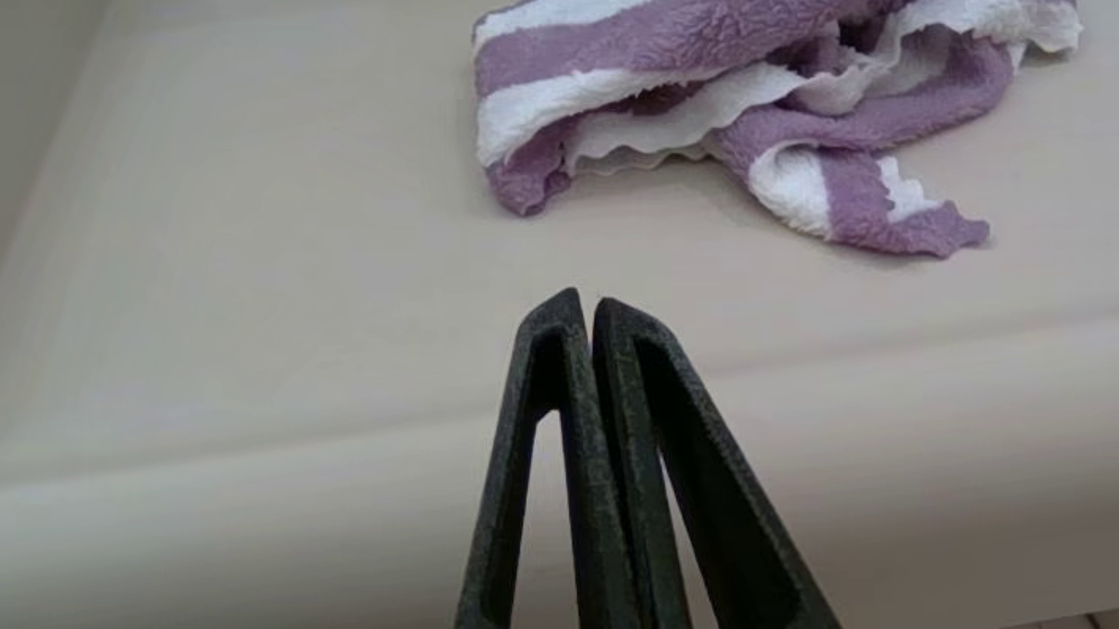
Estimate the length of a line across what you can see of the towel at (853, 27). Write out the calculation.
True span ≈ 18.4 cm
Edges: (475, 27), (1081, 27)
Span in pixels = 1081 − 475 = 606 px
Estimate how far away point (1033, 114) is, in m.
0.295
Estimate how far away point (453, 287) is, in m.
0.259
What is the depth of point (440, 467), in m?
0.216
